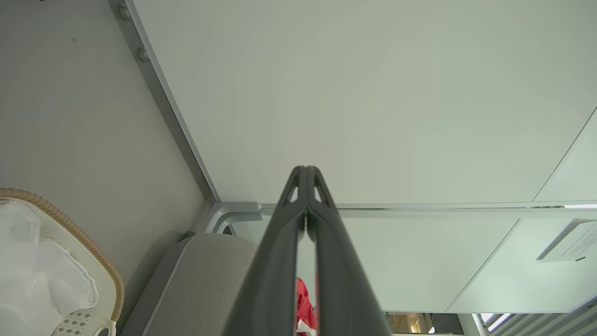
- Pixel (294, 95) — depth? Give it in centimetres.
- 61.0cm
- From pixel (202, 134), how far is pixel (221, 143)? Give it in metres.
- 0.065m
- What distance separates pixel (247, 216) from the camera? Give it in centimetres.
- 86.6cm
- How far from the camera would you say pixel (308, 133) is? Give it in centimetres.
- 66.3cm
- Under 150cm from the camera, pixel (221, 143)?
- yep
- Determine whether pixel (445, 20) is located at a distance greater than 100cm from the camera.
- nope
